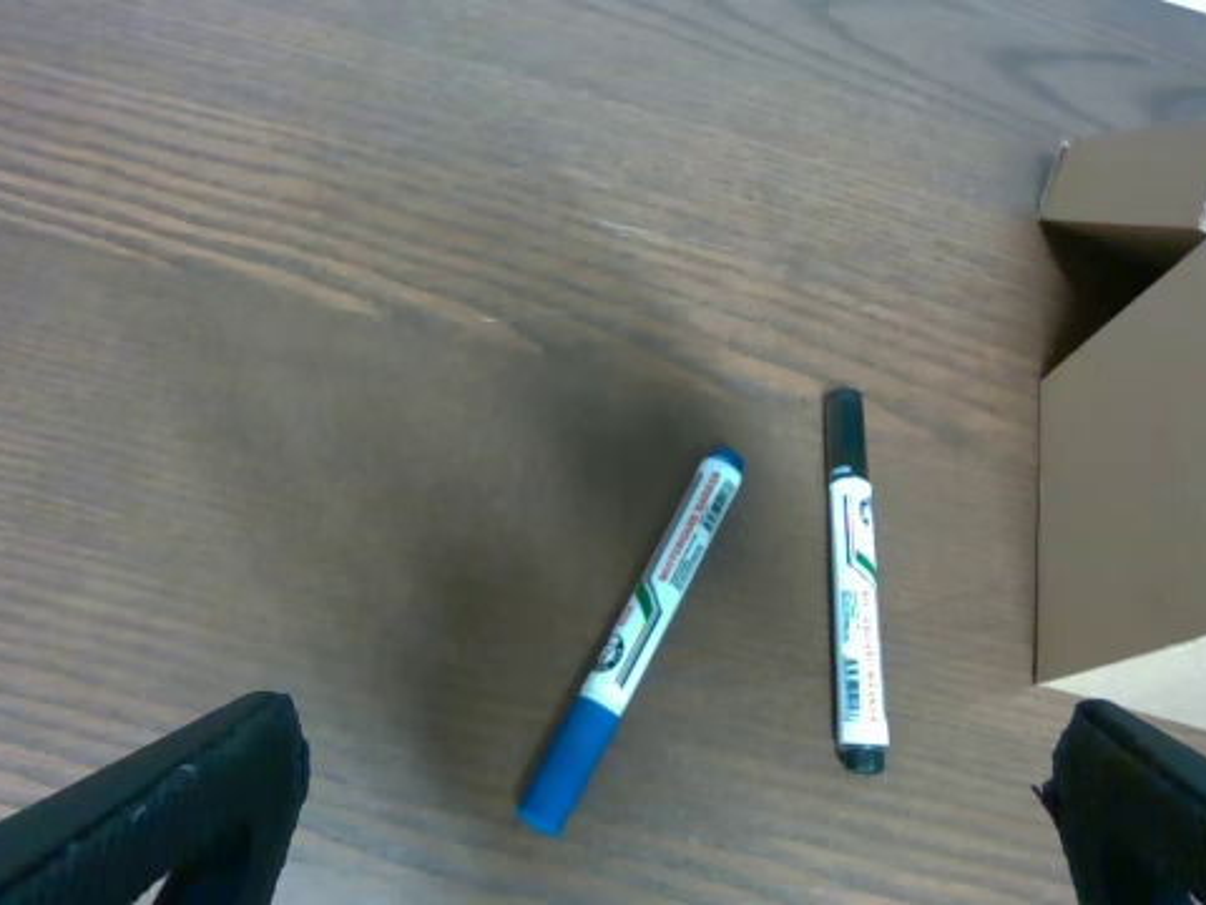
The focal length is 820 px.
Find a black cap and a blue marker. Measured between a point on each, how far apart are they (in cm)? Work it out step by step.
Black cap: at (845, 400), depth ≈ 31.9 cm
Blue marker: at (581, 740), depth ≈ 24.6 cm
Difference across the image ≈ 14.3 cm
Depth difference = 31.9 - 24.6 = 7.3 cm
Total distance = sqrt(difference across the image^2 + depth difference^2) = sqrt(14.3^2 + 7.3^2) = 16.1 cm
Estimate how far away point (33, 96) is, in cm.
32.0
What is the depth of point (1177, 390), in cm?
26.6
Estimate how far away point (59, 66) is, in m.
0.33
